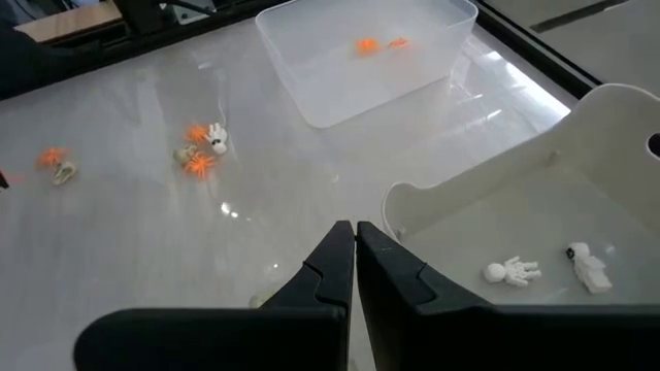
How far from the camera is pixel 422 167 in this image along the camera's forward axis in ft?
0.953

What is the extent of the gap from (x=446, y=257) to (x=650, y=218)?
14.3cm

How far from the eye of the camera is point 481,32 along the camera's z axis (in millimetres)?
385

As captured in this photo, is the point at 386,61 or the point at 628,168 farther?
the point at 386,61

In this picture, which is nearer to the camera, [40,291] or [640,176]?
[640,176]

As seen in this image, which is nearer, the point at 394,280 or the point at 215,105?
the point at 394,280

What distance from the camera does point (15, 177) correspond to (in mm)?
334

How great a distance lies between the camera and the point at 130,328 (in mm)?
33

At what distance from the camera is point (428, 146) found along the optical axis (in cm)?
30.2

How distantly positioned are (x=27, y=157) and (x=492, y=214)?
1.499 ft

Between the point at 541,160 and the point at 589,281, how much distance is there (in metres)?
0.095

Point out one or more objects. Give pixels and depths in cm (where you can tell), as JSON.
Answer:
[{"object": "grey tray", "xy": [536, 207], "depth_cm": 25.5}, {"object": "clear tray", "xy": [361, 56]}]

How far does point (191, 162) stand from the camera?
0.316 metres

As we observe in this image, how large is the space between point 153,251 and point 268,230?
3.78 inches

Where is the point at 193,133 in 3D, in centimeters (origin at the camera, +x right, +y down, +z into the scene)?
(-13.7, -5.2, 33.9)

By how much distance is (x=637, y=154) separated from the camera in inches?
8.80

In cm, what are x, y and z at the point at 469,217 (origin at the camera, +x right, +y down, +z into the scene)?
(10.8, 2.6, 25.5)

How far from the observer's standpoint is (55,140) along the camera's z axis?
360 mm
